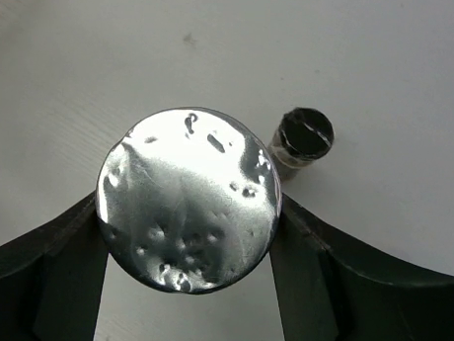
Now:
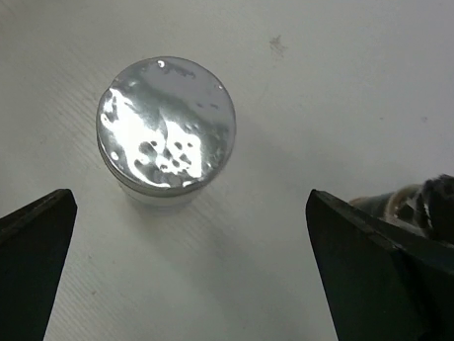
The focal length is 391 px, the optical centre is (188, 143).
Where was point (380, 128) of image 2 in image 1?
[282, 86]
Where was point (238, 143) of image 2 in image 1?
hidden
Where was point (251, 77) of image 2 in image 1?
[172, 70]
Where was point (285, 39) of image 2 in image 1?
[195, 34]
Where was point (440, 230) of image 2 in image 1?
[295, 146]
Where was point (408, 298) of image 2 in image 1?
on the gripper
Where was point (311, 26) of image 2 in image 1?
[213, 19]
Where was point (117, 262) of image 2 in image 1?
hidden
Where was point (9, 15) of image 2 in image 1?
out of view
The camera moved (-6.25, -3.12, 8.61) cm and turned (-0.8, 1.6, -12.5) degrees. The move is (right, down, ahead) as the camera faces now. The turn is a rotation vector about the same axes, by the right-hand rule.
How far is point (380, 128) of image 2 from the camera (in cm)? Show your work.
In image 1: (282, 86)
Lens distortion: small
Without the rotation = (282, 86) rotated by (0.8, -1.6, 12.5) degrees = (281, 101)
Disparity in x = 281 - 380 = -99 px
Pixels from centre = 281 - 188 = 93 px
Depth = (focal length · move right - pixels from centre · move ahead) / disparity = (391 · (-6.25) - 93 · 8.61) / (-99) = (-2443.75 - 800.73) / (-99) = -3244.48 / (-99) = 32.8 cm
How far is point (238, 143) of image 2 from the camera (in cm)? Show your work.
In image 1: hidden, so can't triangulate
Estimated depth ≈ 31.0 cm
